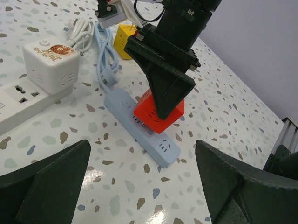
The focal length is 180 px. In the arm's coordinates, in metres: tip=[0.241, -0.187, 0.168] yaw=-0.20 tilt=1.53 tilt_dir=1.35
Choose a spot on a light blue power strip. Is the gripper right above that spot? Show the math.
Light blue power strip: pixel (160, 147)
Going straight down, the gripper lands at: (101, 194)
Offset right in the image ≈ 0.086 m
Offset up in the image ≈ 0.082 m
Image right, in the arm's axes = (cos(yaw), sin(yaw)) = (cos(-0.20), sin(-0.20)) = (0.980, -0.199)
Image up, in the arm's axes = (-sin(yaw), cos(yaw)) = (0.199, 0.980)
Move = offset right * image right + offset up * image up = 0.086 * (0.980, -0.199) + 0.082 * (0.199, 0.980) = (0.101, 0.063) m
Target = tip + move = (0.241, -0.187) + (0.101, 0.063) = (0.342, -0.124) m
Length of the move = sqrt(0.101^2 + 0.063^2) = 0.119 m
Lined up (within 0.02 m)? 0.119 >= 0.02, so no
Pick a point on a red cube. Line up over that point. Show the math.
Red cube: pixel (159, 124)
Going straight down, the gripper lands at: (101, 194)
Offset right in the image ≈ 0.063 m
Offset up in the image ≈ 0.097 m
Image right, in the arm's axes = (cos(yaw), sin(yaw)) = (cos(-0.20), sin(-0.20)) = (0.980, -0.199)
Image up, in the arm's axes = (-sin(yaw), cos(yaw)) = (0.199, 0.980)
Move = offset right * image right + offset up * image up = 0.063 * (0.980, -0.199) + 0.097 * (0.199, 0.980) = (0.081, 0.083) m
Target = tip + move = (0.241, -0.187) + (0.081, 0.083) = (0.322, -0.104) m
Length of the move = sqrt(0.081^2 + 0.083^2) = 0.116 m
Lined up before the move (within 0.02 m)? 0.116 >= 0.02, so no
